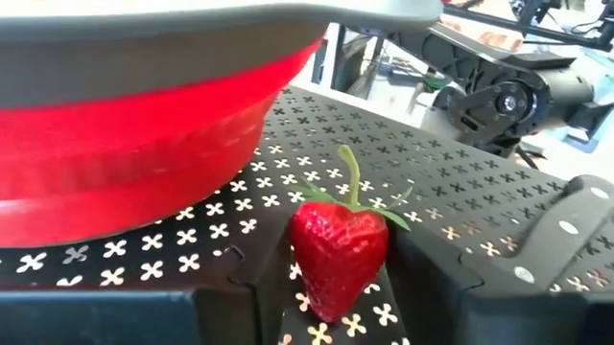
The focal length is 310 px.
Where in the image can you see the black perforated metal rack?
(451, 182)

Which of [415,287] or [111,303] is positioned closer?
[111,303]

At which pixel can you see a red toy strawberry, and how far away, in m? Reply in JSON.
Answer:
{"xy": [338, 258], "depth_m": 0.089}

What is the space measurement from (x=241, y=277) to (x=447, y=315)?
0.04m

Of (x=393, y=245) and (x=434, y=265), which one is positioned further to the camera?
(x=393, y=245)

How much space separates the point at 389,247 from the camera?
94mm

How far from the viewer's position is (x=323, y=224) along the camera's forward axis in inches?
3.55

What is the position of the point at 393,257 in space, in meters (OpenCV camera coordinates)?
(0.025, 0.024, 0.091)

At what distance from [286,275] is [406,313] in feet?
0.11

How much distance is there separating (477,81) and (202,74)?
27.0 centimetres

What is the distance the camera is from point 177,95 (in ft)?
0.30

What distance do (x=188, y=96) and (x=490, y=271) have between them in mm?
92

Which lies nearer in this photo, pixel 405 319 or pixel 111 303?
pixel 111 303

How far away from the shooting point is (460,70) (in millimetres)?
294

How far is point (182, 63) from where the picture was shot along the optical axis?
8.4cm

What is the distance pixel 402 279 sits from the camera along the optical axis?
86mm

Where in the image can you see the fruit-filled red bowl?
(135, 163)

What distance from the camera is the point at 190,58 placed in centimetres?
8.4

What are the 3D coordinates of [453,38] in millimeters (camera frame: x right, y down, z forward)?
(141, -134, 302)

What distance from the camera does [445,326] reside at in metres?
0.07
